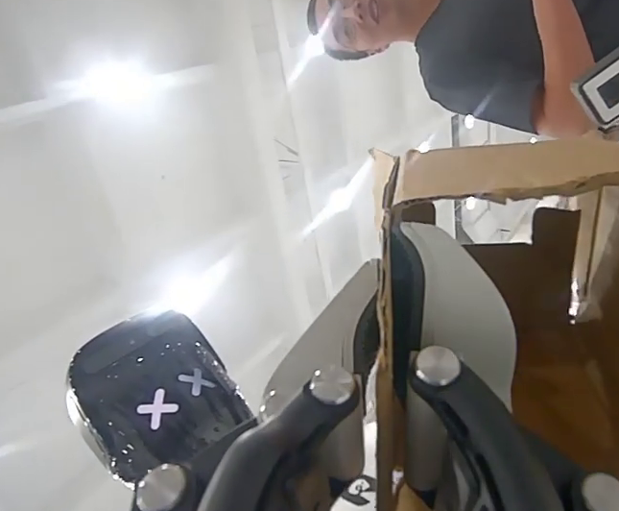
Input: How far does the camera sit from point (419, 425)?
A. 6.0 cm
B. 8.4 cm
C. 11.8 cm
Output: B.
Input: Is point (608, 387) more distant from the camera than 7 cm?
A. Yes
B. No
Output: A.
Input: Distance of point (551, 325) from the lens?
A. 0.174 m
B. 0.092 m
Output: A.
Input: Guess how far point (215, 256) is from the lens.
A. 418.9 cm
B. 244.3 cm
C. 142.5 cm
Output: A.
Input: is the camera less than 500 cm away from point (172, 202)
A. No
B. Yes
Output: B.
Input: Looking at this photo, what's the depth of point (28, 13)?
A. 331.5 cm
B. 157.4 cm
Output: A.
